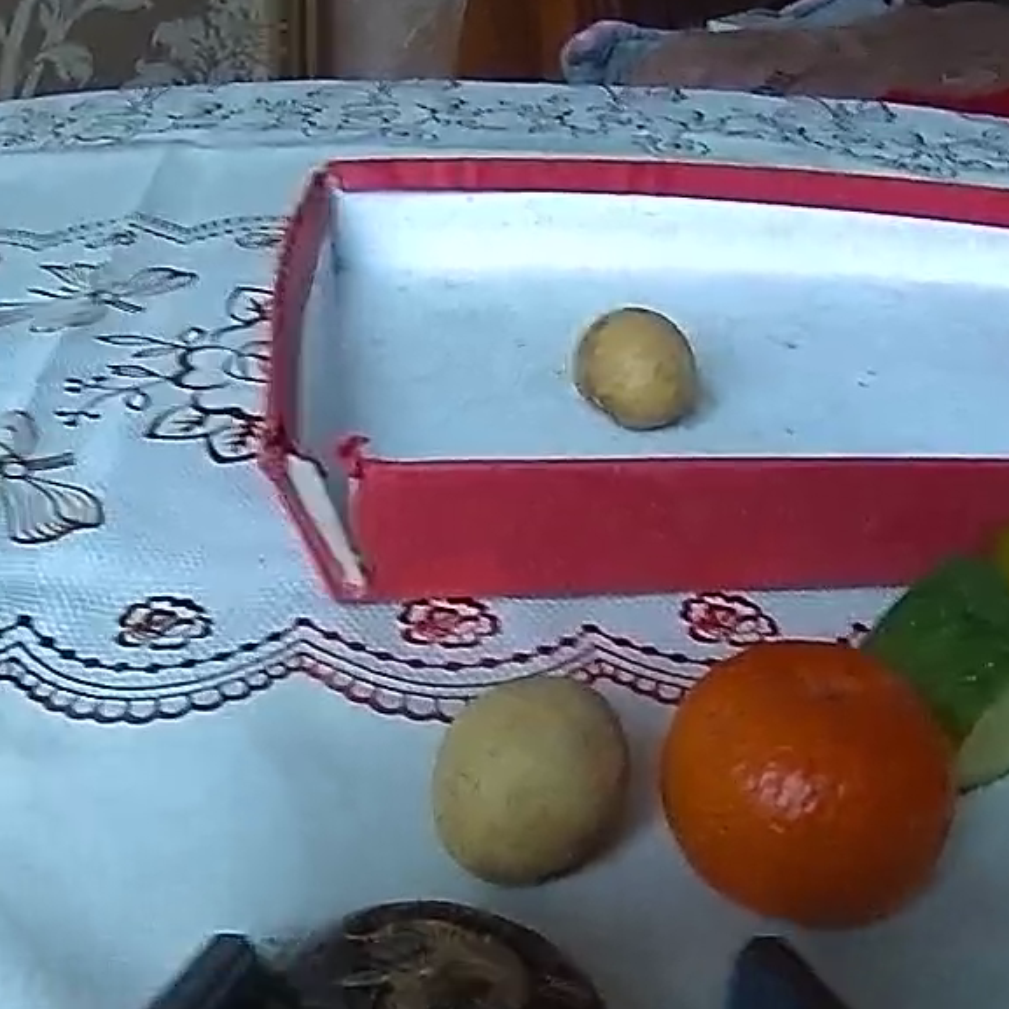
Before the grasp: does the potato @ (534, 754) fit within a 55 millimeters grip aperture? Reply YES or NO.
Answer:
YES.
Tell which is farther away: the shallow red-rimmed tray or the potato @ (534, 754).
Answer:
shallow red-rimmed tray
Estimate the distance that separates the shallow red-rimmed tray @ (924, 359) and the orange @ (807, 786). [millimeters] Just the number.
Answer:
224
